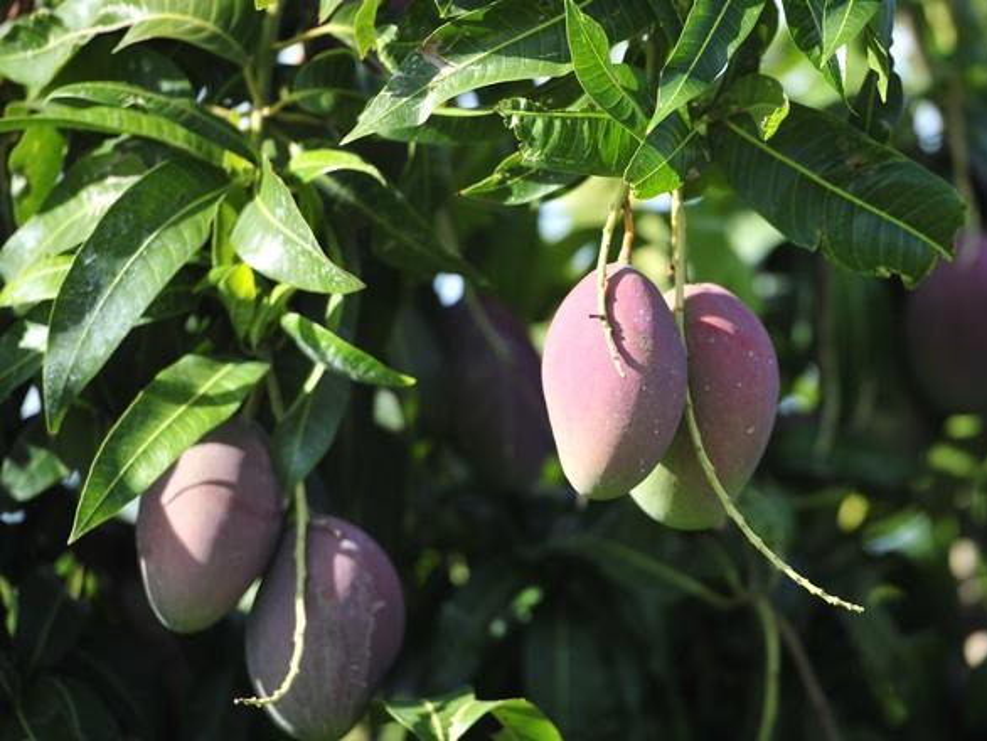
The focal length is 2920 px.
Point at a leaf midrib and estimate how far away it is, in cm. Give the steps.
Pixel: (118, 278)
Opposite edges: (58, 388), (221, 187)
Apparent size = √((221 - 58)² + (388 - 187)²) = 259 px
Physical size ≈ 13.1 cm
Distance = focal length · physical size / apparent size = 2920 · 13.1 / 259 = 147.7 cm
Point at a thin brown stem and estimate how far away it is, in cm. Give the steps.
Pixel: (698, 435)
Opposite edges: (671, 196), (829, 603)
Apparent size = √((829 - 671)² + (603 - 196)²) = 437 px
Physical size ≈ 20.9 cm
Distance = focal length · physical size / apparent size = 2920 · 20.9 / 437 = 139.7 cm
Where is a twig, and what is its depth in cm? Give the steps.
Pixel: (297, 608)
Opposite edges: (277, 701), (304, 484)
Apparent size = √((304 - 277)² + (701 - 484)²) = 219 px
Physical size ≈ 11.1 cm
Distance = focal length · physical size / apparent size = 2920 · 11.1 / 219 = 148.0 cm
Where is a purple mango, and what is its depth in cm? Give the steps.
Pixel: (607, 399)
Opposite edges: (607, 497), (620, 266)
Apparent size = √((620 - 607)² + (497 - 266)²) = 231 px
Physical size ≈ 10.6 cm
Distance = focal length · physical size / apparent size = 2920 · 10.6 / 231 = 134.0 cm
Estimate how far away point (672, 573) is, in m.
1.83
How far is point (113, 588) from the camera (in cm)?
180.3
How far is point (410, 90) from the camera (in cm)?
137.7
